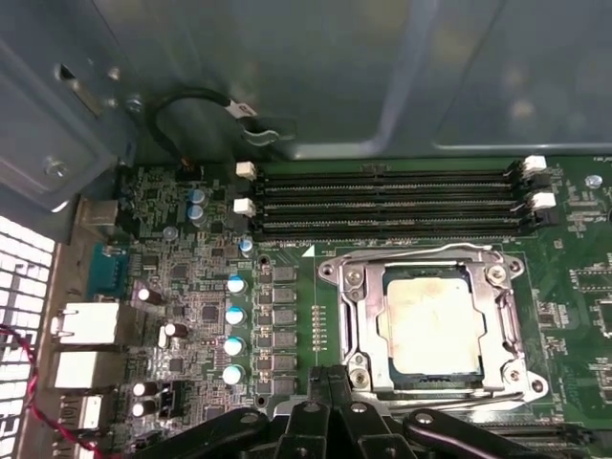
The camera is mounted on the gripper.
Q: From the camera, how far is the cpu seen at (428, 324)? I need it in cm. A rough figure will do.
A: 17 centimeters
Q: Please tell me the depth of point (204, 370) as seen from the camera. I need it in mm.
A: 177 millimeters
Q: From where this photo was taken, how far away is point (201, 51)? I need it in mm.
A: 139 millimeters
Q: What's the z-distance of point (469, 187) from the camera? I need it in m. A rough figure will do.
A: 0.20 meters
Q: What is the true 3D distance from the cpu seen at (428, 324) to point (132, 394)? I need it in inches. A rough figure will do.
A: 5 inches
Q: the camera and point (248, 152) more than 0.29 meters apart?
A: no
